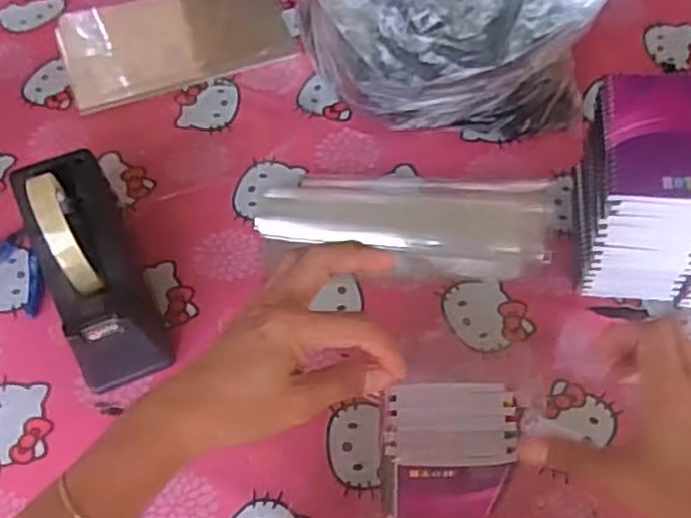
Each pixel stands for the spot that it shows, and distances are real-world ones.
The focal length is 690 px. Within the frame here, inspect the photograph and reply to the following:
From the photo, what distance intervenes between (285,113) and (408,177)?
166 millimetres

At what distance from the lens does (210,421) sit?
35.9 cm

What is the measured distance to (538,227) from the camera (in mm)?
715

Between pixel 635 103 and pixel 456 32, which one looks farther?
pixel 456 32

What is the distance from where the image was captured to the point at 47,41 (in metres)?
0.941

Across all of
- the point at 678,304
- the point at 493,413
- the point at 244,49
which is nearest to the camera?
the point at 493,413

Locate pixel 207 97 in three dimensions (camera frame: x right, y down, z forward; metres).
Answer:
(-0.156, -0.179, 0.849)

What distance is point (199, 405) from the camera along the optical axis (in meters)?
0.360

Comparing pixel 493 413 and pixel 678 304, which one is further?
pixel 678 304

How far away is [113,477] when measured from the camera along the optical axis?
1.140 feet

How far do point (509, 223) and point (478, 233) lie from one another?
0.034 meters

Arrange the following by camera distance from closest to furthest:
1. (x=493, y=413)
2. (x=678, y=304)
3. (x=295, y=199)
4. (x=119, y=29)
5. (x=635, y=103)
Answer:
(x=493, y=413) < (x=635, y=103) < (x=678, y=304) < (x=295, y=199) < (x=119, y=29)

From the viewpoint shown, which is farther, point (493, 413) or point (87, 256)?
point (87, 256)

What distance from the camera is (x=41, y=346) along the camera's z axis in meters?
0.668

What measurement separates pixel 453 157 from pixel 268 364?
46.9cm

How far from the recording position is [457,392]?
0.465 m

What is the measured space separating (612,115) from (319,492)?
392 millimetres

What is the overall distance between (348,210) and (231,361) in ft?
1.310

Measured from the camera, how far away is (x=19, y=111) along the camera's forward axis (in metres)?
0.864

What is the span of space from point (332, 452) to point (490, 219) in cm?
30.3

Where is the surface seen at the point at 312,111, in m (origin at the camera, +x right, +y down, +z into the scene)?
(-0.034, -0.161, 0.828)

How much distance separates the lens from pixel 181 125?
82.6 centimetres

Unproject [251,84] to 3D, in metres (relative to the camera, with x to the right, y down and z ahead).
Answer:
(-0.106, -0.196, 0.860)
